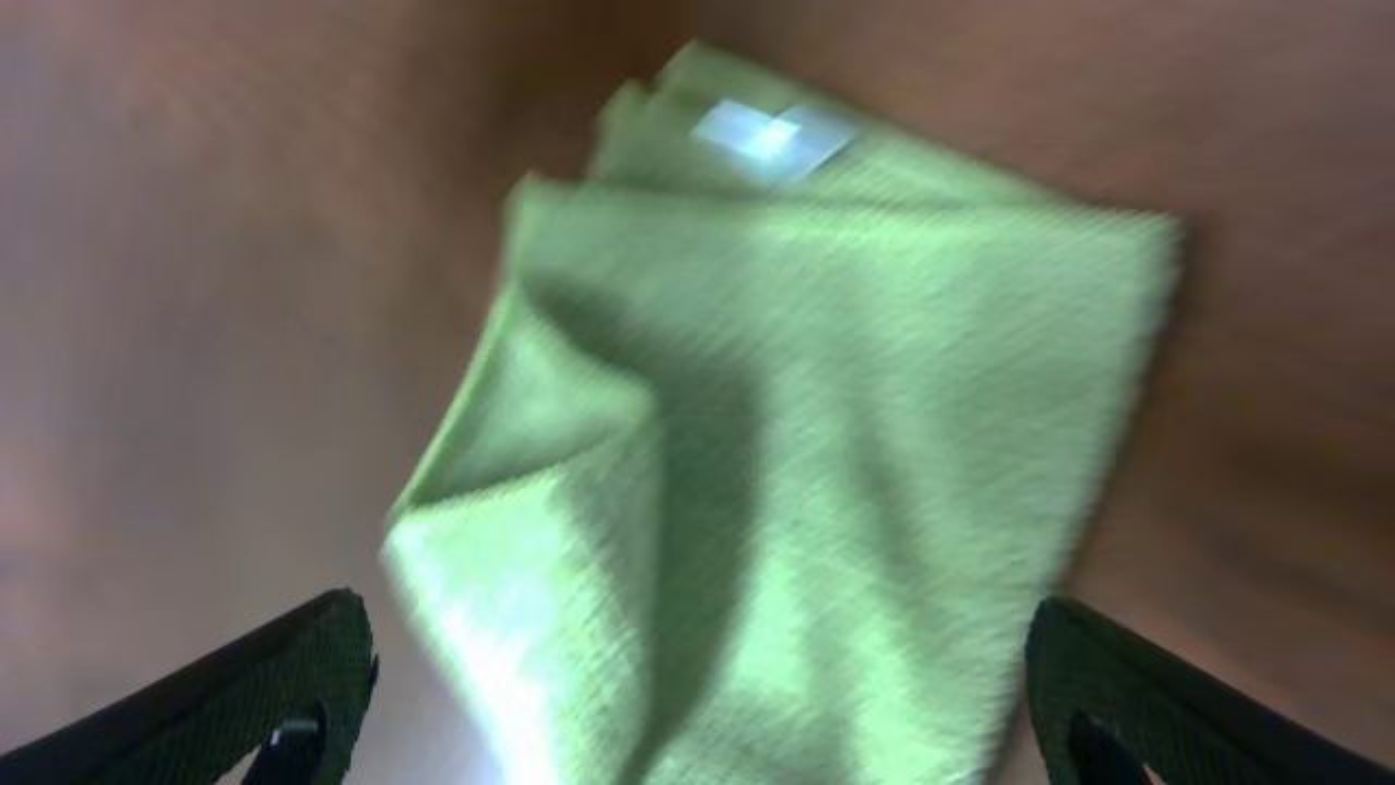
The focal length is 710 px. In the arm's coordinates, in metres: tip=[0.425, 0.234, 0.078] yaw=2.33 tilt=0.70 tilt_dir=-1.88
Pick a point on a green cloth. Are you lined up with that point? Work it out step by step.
Green cloth: pixel (744, 509)
Spot straight below the gripper: (817, 591)
Offset right in the picture: about -0.017 m
Offset up in the picture: about 0.019 m
Picture right, in the arm's axes = (cos(yaw), sin(yaw)) = (cos(2.33), sin(2.33)) = (-0.688, 0.725)
Picture up, in the arm's axes = (-sin(yaw), cos(yaw)) = (-0.725, -0.688)
Move = offset right * picture right + offset up * picture up = -0.017 * (-0.688, 0.725) + 0.019 * (-0.725, -0.688) = (-0.002, -0.025) m
New position = tip + move = (0.425, 0.234) + (-0.002, -0.025) = (0.423, 0.209) m
Length of the move = sqrt((-0.002)^2 + (-0.025)^2) = 0.025 m
Lined up (within 0.02 m)? 0.025 >= 0.02, so no
